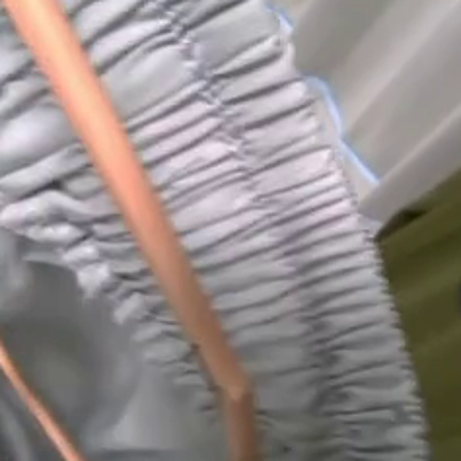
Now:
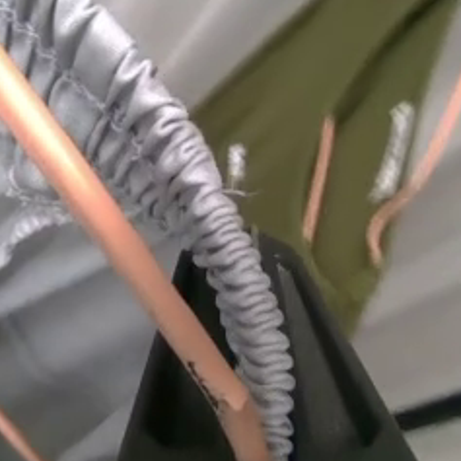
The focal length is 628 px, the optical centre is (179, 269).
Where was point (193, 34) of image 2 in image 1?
out of view
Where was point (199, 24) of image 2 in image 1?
out of view
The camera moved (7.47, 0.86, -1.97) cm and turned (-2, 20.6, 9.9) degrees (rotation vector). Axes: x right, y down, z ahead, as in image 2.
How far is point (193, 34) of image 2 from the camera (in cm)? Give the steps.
In image 1: out of view, so can't triangulate
Estimated depth ≈ 118.1 cm
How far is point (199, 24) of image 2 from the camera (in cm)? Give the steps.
In image 1: out of view, so can't triangulate
Estimated depth ≈ 117.0 cm
